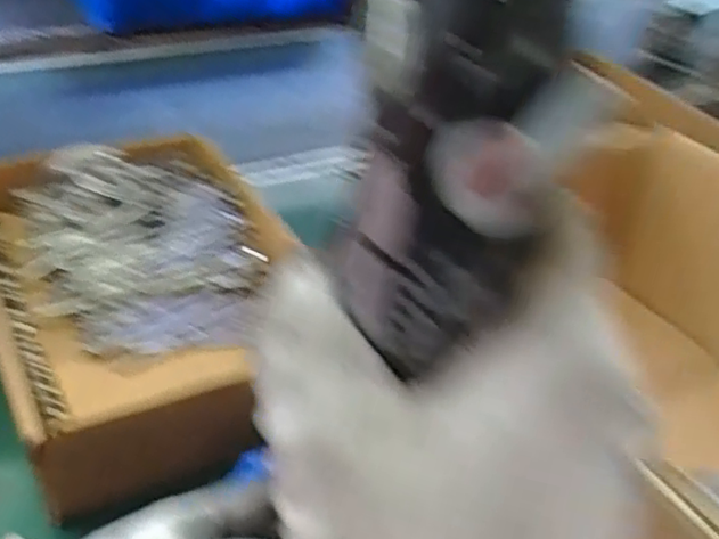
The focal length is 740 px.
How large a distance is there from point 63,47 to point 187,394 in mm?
910

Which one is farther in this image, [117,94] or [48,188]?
[117,94]

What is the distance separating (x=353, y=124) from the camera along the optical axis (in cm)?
105.6

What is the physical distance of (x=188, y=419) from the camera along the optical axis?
19.00 inches

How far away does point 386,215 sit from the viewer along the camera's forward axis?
0.141 meters

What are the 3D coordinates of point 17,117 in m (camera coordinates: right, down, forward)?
(-0.526, -0.234, 1.082)

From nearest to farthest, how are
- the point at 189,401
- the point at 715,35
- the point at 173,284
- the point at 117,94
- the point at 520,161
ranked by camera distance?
the point at 520,161, the point at 189,401, the point at 173,284, the point at 117,94, the point at 715,35

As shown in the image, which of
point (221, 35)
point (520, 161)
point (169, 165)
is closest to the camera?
point (520, 161)

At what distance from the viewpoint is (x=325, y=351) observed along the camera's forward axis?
0.154 metres

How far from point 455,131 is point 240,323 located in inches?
21.33

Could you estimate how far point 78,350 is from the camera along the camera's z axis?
0.576m

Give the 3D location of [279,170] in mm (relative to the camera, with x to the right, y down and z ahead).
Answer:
(-106, -129, 961)

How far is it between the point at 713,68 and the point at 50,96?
4.352ft

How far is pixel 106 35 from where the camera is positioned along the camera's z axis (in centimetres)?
121.9

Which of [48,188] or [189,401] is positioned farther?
[48,188]

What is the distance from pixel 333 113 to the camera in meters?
1.120

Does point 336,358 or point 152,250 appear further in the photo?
point 152,250

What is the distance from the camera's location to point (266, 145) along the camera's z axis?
1.077 meters

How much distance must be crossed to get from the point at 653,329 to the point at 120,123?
0.827m

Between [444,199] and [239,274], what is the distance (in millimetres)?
563

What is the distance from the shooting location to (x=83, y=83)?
1.159 metres

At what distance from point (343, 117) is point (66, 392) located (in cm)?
65.6

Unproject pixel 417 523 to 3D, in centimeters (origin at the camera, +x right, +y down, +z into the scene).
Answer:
(1.0, 4.6, 13.7)
